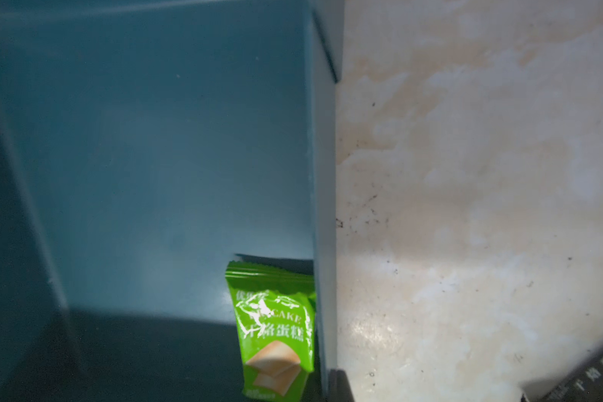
sideways offset of the green packet at (274, 295) from fingertips (meters; use signs: + is right)	-0.03
the green packet at (274, 295) forward separation from the gripper tips along the gripper's axis (meters)	0.03
